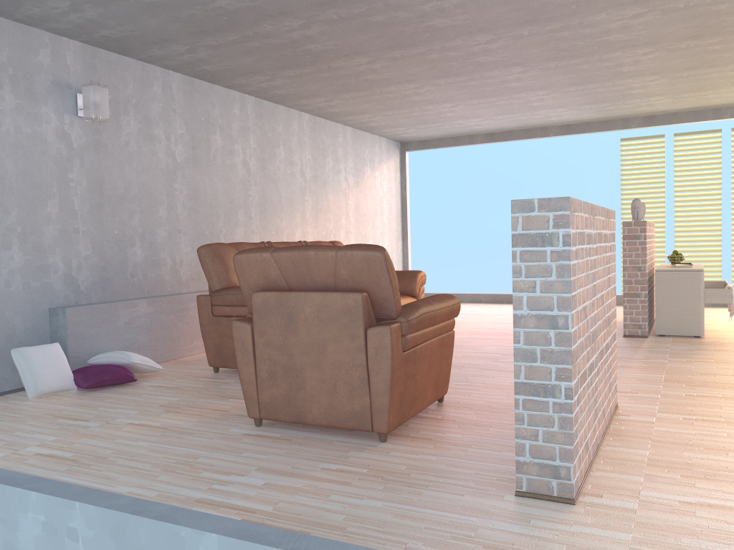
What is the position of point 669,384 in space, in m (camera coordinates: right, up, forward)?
(1.85, -0.68, 3.90)

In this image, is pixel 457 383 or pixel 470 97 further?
pixel 470 97

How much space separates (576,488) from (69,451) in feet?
7.30

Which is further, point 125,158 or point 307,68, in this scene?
point 307,68

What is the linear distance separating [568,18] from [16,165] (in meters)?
3.93

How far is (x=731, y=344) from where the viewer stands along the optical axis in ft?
17.2

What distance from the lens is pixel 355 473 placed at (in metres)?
2.55

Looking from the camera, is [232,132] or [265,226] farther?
[265,226]

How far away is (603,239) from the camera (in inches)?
116

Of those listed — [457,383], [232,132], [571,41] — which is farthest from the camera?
[232,132]

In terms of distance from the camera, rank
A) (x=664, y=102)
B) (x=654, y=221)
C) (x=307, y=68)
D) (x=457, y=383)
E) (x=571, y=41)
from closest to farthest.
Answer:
(x=457, y=383) < (x=571, y=41) < (x=307, y=68) < (x=664, y=102) < (x=654, y=221)

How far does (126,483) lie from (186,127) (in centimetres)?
388

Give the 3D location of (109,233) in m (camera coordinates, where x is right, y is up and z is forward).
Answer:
(-2.00, 0.32, 4.92)

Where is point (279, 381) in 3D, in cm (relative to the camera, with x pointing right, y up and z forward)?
(-43, -52, 311)

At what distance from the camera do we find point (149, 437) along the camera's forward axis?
312 cm

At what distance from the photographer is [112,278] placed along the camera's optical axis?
4.95m

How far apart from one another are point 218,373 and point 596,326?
2.89m

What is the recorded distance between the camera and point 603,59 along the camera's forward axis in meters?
5.56

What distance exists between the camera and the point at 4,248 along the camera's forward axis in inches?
164

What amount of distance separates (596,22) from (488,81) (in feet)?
5.57

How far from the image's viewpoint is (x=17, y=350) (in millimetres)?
4069

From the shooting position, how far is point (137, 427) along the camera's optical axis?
3.29 m

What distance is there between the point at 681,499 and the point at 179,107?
4.91 metres
